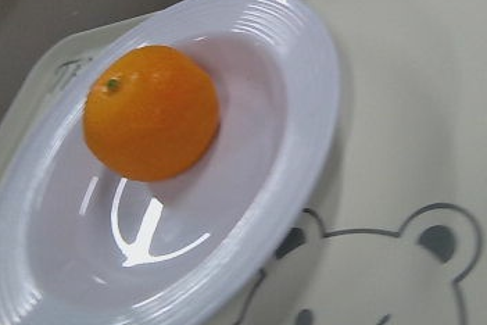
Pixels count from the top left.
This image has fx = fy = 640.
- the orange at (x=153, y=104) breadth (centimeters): 7.3
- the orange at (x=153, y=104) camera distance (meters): 0.334
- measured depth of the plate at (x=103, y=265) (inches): 13.7
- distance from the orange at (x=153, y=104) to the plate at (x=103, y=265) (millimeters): 94
